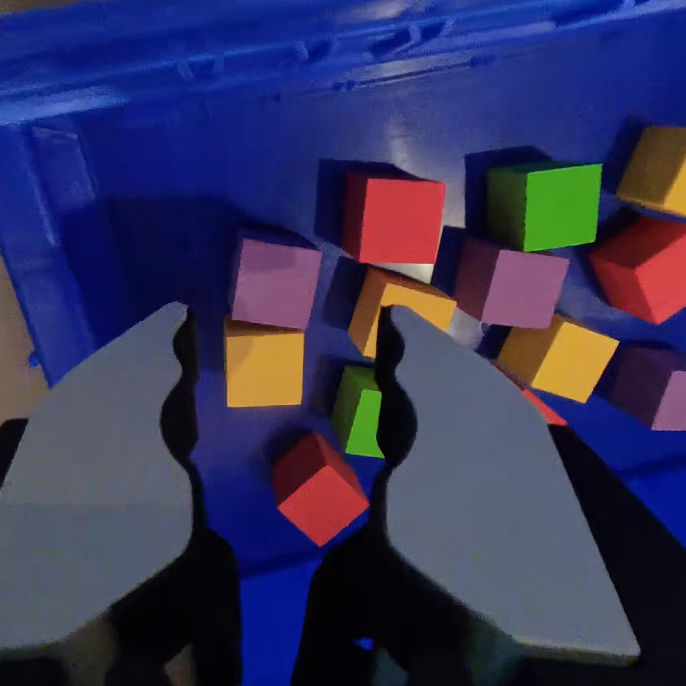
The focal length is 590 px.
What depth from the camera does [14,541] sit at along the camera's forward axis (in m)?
0.069

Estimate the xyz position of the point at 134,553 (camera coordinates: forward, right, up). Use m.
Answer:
(0.069, -0.026, -0.026)

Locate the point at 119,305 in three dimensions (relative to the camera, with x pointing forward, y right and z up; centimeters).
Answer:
(18.9, -7.4, 1.2)

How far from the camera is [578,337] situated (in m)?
0.215

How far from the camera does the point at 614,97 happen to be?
21.7 cm

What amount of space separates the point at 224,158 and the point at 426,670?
0.166m

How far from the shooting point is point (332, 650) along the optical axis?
0.264m

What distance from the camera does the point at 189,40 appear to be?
0.328 feet

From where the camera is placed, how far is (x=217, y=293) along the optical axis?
20.4 cm

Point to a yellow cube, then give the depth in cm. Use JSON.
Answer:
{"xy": [264, 366], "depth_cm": 18.9}

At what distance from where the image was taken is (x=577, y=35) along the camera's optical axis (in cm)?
20.5

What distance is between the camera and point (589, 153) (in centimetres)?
22.1

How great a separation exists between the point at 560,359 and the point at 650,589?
151 mm

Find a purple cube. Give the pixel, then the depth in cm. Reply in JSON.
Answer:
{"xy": [275, 282], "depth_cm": 18.2}
